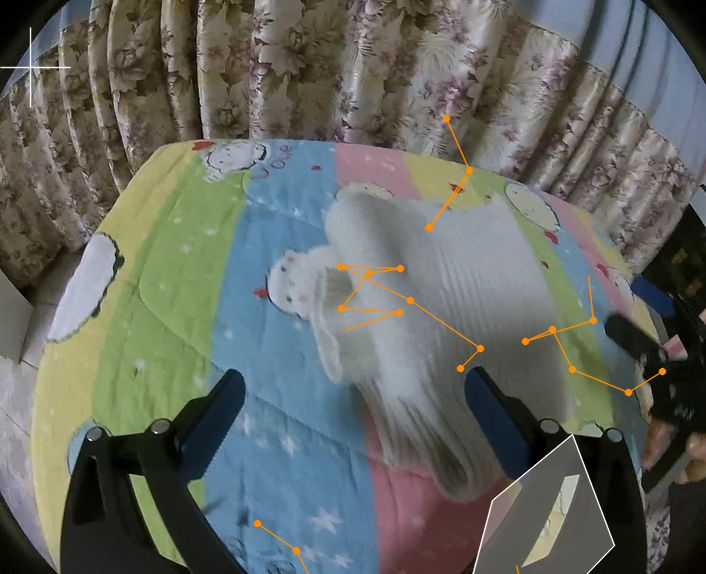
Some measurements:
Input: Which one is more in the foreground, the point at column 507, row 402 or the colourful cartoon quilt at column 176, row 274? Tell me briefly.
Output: Looks like the point at column 507, row 402.
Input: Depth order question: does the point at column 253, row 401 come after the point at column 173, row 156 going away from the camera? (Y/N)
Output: N
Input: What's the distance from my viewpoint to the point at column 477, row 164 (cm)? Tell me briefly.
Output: It's about 66.7 cm away.
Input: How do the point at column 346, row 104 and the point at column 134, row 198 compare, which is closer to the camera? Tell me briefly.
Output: The closer one is the point at column 134, row 198.
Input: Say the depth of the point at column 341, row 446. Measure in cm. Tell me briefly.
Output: Looks like 16.5 cm.
